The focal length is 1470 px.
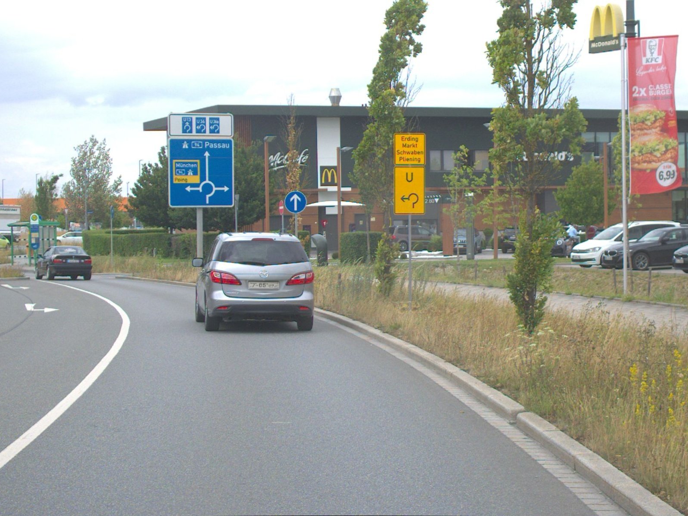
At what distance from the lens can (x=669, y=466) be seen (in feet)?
27.5

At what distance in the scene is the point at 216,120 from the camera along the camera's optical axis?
5573 centimetres

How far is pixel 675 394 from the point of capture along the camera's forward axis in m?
11.2

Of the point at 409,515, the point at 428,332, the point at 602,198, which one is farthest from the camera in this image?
the point at 602,198

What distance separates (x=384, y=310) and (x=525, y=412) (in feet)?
43.1

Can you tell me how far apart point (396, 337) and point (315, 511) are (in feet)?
42.5

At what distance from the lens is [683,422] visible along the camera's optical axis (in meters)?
9.20

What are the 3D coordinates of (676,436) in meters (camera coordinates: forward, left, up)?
(9.57, -2.15, -1.15)

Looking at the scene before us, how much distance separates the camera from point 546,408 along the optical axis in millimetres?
11846

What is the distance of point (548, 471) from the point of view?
9.49 meters

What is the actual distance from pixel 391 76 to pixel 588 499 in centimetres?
2152

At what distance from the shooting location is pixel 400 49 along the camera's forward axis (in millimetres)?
29298

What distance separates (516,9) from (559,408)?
874 cm

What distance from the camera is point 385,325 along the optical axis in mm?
23090

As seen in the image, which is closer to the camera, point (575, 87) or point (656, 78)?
point (575, 87)

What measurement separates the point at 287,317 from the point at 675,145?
1730cm

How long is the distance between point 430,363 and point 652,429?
7828 mm

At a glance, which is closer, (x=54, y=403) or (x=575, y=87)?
(x=54, y=403)

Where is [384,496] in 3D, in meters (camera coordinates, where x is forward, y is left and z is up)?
(8.58, -0.24, -1.38)

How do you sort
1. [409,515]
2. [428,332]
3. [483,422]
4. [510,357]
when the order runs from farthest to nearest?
[428,332]
[510,357]
[483,422]
[409,515]

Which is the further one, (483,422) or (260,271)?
(260,271)

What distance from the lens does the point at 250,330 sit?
23.5 m

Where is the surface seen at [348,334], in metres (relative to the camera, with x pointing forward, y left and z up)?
(22.52, -0.06, -1.16)
